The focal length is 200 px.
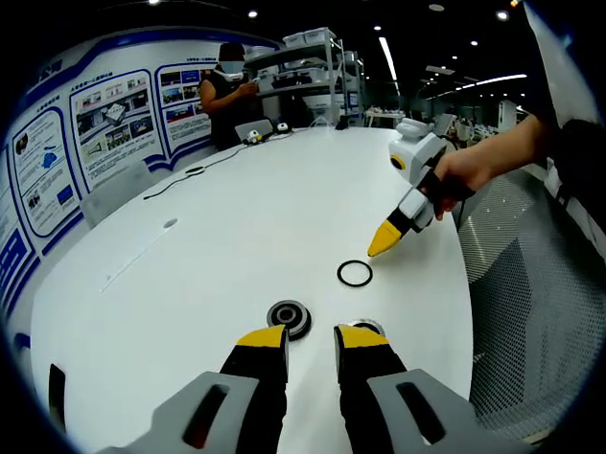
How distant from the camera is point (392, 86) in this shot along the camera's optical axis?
4368 mm

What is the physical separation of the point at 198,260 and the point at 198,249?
0.103 ft

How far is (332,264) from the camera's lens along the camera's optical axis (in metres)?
0.264

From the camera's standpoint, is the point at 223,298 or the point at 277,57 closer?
the point at 223,298

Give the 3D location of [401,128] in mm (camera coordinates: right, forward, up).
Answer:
(128, 224, 131)

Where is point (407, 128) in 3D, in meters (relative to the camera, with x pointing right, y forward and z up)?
(0.135, 0.217, 0.129)

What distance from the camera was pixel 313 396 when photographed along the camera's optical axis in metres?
0.131

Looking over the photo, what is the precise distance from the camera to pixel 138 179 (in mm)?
755

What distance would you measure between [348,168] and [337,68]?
259.5 centimetres

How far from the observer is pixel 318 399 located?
12.7cm

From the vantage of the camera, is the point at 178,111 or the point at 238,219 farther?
the point at 178,111

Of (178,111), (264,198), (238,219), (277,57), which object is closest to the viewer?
(238,219)

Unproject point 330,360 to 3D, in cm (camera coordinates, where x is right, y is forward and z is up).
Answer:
(2.5, 15.9, -12.4)

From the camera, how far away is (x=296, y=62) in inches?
105.99

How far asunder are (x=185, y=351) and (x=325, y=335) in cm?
15.9

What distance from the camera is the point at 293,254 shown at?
29.2cm

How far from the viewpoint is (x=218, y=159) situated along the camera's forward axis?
97.0 cm

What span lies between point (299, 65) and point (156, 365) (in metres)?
3.911

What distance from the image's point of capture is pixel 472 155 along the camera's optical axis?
0.173 meters

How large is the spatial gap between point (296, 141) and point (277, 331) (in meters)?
1.088

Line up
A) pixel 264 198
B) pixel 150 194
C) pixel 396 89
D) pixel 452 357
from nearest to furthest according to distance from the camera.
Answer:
pixel 452 357, pixel 264 198, pixel 150 194, pixel 396 89

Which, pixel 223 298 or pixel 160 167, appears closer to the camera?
pixel 223 298

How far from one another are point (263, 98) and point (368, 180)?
2.763 meters
